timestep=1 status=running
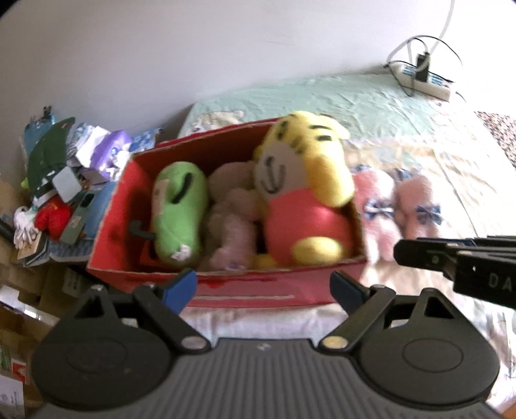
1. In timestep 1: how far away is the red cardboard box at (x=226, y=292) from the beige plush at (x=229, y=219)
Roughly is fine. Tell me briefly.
That's roughly 0.08 metres.
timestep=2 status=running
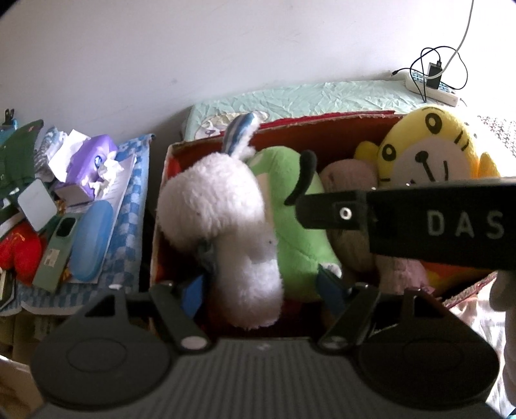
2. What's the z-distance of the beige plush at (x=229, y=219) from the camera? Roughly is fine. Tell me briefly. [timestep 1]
It's about 0.25 metres away.
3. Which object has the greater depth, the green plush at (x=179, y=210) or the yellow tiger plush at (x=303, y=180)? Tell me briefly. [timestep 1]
the green plush
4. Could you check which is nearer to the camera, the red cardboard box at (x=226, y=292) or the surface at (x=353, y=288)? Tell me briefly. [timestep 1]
Going with the surface at (x=353, y=288).
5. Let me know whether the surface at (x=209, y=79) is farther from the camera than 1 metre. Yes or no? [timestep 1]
no
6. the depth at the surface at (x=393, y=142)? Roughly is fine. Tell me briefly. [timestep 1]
I'd say 0.39 metres.
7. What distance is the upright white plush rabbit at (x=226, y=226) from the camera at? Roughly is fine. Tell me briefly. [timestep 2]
Depth: 0.13 metres.
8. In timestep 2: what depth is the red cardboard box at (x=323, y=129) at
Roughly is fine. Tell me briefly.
Roughly 0.22 metres.
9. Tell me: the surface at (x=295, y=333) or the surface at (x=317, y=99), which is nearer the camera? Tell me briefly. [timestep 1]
Going with the surface at (x=295, y=333).
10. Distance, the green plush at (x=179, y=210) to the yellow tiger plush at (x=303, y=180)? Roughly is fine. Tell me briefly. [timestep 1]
Somewhere around 0.14 metres.
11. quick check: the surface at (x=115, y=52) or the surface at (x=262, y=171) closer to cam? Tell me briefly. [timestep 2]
The surface at (x=262, y=171), by the look of it.
